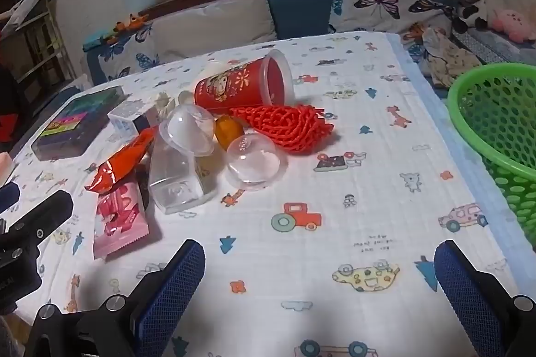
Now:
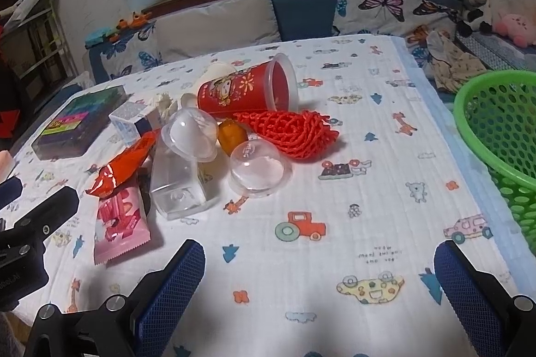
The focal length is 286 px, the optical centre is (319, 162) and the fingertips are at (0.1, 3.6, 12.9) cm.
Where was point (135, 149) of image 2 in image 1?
[134, 145]
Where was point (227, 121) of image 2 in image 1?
[224, 117]
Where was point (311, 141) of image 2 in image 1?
[306, 134]
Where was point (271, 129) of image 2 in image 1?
[267, 123]
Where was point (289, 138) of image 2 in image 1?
[285, 131]
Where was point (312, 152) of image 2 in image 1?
[307, 145]
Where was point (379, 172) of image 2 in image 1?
[374, 164]
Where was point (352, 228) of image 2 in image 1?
[348, 218]
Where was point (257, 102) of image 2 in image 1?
[253, 97]
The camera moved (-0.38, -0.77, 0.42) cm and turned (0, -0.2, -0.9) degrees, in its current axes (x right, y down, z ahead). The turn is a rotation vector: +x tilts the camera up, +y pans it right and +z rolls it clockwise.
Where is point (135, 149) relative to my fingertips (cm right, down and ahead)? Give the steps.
In image 1: (134, 145)
Lens distortion: too large to triangulate
Estimated depth ≈ 26.7 cm
Right of the camera ≈ -20.2 cm
Down from the camera ≈ -1.5 cm
From the fingertips = (right, down, depth) - fingertips = (-20.2, -1.5, 26.7) - (0.1, 3.6, 12.9) = (-20.3, -5.1, 13.8) cm
Between the fingers? no
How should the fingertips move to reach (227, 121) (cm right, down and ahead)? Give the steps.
In image 1: (224, 117)
Lens distortion: small
Corrected for the turn = (224, 117) rotated by (0, 0.2, 0.9) degrees = (226, 116)
Shift in y = 116 - 121 = -5 px, too small to triangulate
Estimated depth ≈ 30.8 cm
Right of the camera ≈ -10.3 cm
Down from the camera ≈ -4.6 cm
From the fingertips = (right, down, depth) - fingertips = (-10.3, -4.6, 30.8) - (0.1, 3.6, 12.9) = (-10.4, -8.2, 17.9) cm
Between the fingers? no
